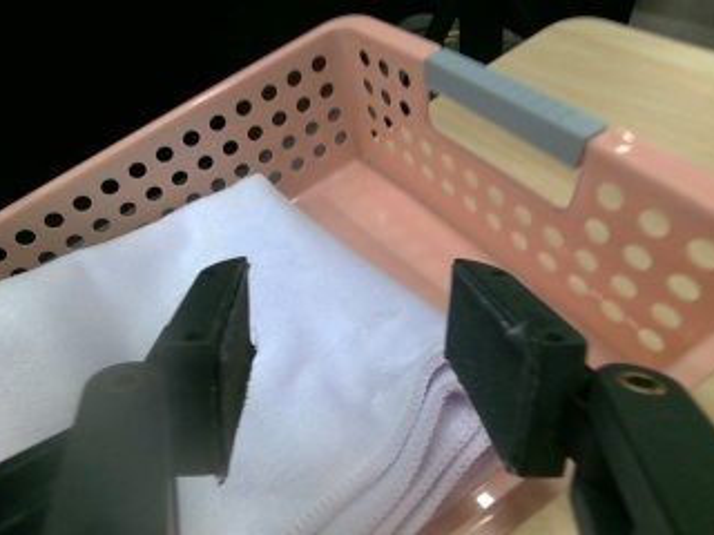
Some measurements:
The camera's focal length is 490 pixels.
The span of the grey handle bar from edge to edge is 1.6 cm.
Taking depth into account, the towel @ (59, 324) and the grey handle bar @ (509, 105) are 18.9 cm apart.
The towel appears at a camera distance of 18.9 cm.
